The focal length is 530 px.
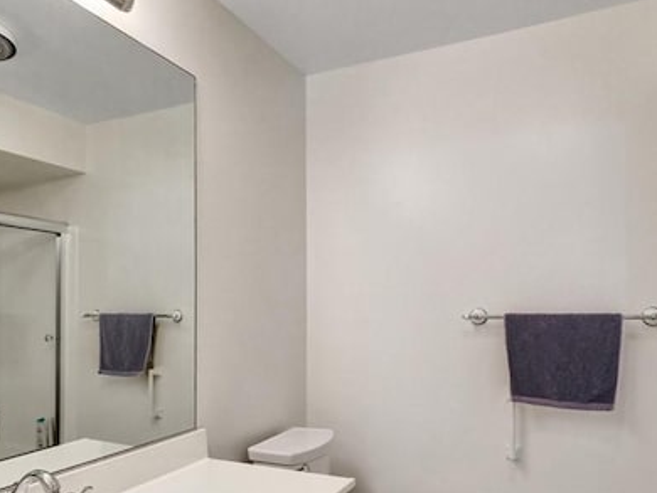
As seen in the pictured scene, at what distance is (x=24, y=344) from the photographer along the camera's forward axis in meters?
1.17

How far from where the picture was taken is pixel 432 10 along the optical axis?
2.09m

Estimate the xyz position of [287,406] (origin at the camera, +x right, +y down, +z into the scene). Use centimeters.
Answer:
(-18, 69, 222)

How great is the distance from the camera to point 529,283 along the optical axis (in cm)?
210

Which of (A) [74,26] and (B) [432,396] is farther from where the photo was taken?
(B) [432,396]

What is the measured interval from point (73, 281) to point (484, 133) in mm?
1652

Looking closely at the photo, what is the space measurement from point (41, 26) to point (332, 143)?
1382 millimetres

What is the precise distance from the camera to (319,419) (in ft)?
7.75

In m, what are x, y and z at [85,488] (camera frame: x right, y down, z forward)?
(-0.57, 0.57, 1.16)

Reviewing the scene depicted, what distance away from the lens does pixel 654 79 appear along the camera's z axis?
2025 millimetres

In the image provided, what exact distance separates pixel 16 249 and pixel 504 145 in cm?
178

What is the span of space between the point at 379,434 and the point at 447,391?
35 cm

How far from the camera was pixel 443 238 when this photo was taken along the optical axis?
2.25 metres

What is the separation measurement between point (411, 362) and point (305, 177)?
0.97 m

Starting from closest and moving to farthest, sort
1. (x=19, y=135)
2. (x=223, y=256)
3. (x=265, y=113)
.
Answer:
(x=19, y=135) → (x=223, y=256) → (x=265, y=113)

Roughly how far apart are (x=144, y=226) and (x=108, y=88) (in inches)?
15.3

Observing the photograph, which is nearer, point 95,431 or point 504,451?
point 95,431

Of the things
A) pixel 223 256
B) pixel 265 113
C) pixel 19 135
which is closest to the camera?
pixel 19 135

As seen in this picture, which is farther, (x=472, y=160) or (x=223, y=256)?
(x=472, y=160)

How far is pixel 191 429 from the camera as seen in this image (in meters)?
1.63

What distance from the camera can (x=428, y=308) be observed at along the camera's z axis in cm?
223

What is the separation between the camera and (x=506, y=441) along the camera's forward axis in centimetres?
206

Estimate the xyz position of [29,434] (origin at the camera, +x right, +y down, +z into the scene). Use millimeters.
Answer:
(-700, 441, 1162)
